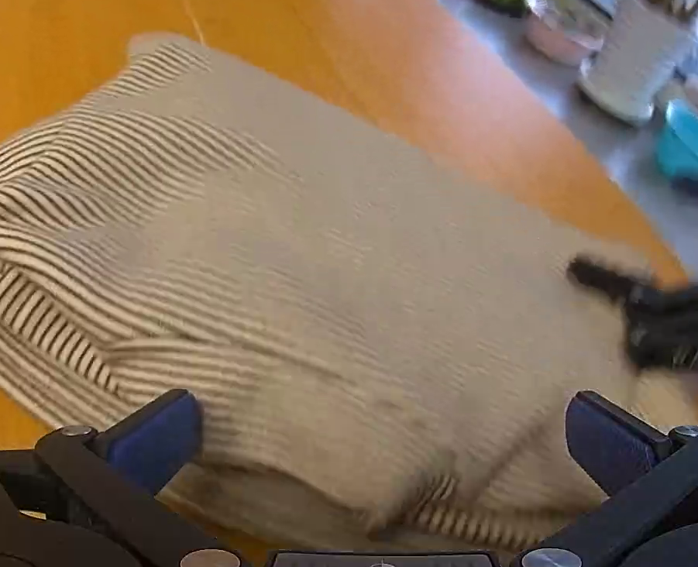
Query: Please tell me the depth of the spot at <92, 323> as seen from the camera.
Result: Depth: 14.8 centimeters.
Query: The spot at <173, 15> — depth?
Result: Estimated at 36.4 centimeters.
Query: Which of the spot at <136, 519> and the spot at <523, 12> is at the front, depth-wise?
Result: The spot at <136, 519> is nearer the lens.
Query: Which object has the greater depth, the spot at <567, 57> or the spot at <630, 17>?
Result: The spot at <567, 57> is more distant.
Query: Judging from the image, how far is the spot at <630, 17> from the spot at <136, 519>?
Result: Straight line: 195.4 centimeters.
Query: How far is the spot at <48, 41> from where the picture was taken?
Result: Around 30.6 centimeters.
